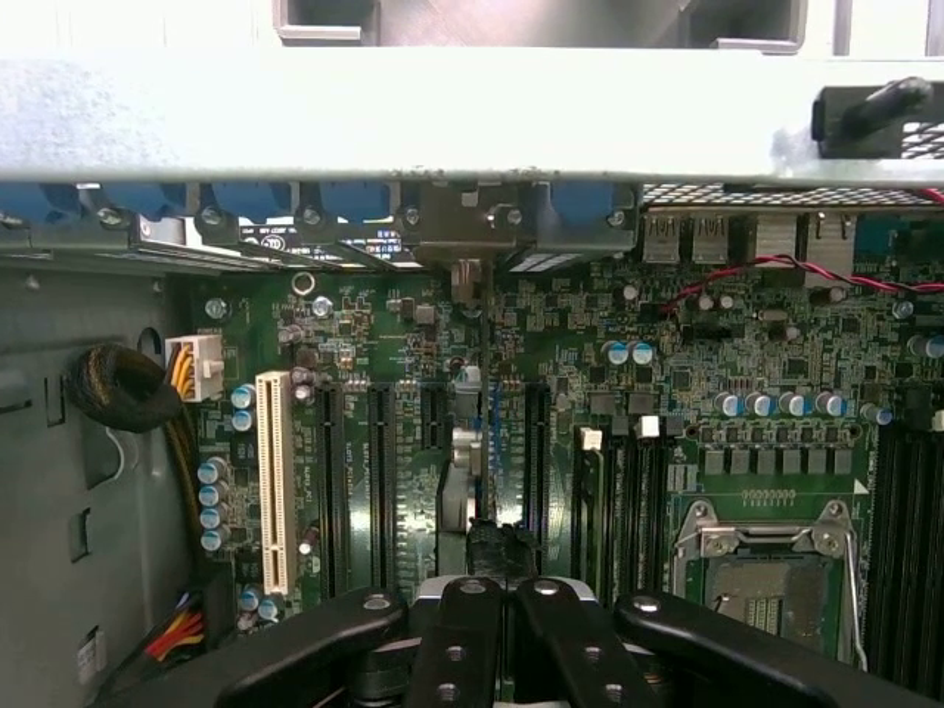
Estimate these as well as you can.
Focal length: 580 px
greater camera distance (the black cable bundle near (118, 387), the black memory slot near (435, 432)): The black memory slot.
